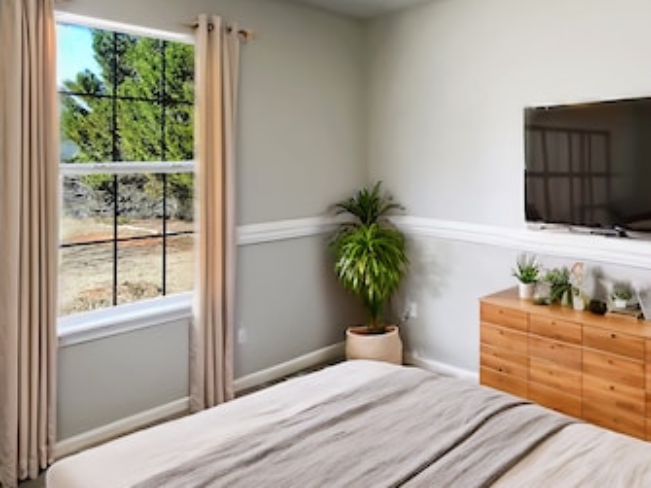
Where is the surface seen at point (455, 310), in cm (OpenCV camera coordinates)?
(97, 47, 391)

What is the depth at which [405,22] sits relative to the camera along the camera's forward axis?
3970 millimetres

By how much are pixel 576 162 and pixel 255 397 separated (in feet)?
6.97

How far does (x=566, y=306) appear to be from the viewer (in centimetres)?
302

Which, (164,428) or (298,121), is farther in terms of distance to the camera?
(298,121)

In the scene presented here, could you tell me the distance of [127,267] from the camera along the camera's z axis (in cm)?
363

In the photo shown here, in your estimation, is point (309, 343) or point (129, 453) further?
point (309, 343)

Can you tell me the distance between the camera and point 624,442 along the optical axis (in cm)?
171

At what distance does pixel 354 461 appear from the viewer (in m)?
1.78

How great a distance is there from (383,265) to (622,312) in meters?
1.64

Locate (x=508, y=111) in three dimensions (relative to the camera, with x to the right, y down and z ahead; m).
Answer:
(1.23, -0.88, 3.36)

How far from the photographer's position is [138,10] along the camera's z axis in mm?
3288

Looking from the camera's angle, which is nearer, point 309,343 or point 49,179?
point 49,179

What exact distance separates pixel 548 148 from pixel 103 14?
2.70 metres

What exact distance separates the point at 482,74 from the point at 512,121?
0.41 m

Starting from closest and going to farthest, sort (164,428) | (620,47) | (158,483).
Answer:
(158,483) → (164,428) → (620,47)

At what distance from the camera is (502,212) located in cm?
349

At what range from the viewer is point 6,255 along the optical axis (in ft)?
9.80

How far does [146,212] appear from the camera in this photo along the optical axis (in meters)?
3.62

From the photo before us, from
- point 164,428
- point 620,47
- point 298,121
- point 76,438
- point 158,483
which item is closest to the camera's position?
point 158,483

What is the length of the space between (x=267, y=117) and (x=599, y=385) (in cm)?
272

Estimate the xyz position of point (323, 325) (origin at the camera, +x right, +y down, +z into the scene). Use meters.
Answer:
(0.03, 0.61, 4.40)

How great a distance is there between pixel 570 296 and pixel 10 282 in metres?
2.91
